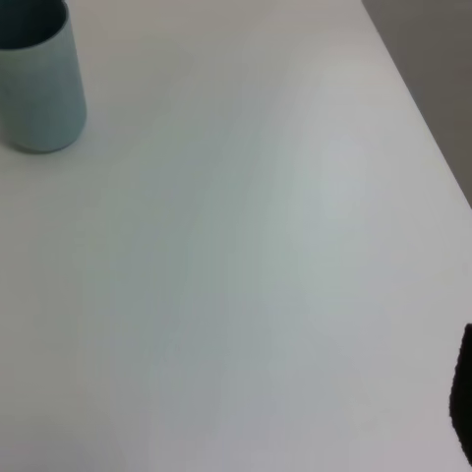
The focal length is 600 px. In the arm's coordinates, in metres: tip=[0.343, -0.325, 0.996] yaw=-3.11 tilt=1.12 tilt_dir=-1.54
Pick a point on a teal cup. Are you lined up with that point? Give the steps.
Teal cup: at (20, 39)
Spot straight below the gripper: below the picture
Gap right in the picture ≈ -0.129 m
Gap up in the picture ≈ 0.352 m
Picture right, in the arm's axes = (cos(yaw), sin(yaw)) = (cos(-3.11), sin(-3.11)) = (-1.000, -0.032)
Picture up, in the arm's axes = (-sin(yaw), cos(yaw)) = (0.032, -1.000)
Move = gap right × picture right + gap up × picture up = -0.129 × (-1.000, -0.032) + 0.352 × (0.032, -1.000) = (0.140, -0.348) m
New position = tip + move = (0.343, -0.325) + (0.140, -0.348) = (0.483, -0.673) m
Length of the move = √(0.140² + (-0.348)²) = 0.375 m
Lined up (within 0.02 m)? 0.375 ≥ 0.02, so no
